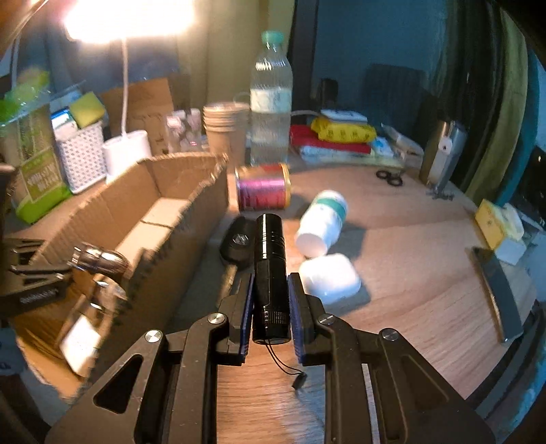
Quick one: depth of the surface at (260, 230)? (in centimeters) Looks like 13.9 centimeters.
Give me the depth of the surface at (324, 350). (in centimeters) It's about 6.5 centimeters away.
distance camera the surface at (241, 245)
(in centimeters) Estimated at 20.1 centimeters.
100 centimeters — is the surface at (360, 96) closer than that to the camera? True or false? True.
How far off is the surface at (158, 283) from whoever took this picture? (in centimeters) I'd estimate 12.1 centimeters.
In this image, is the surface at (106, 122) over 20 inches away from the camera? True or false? False.
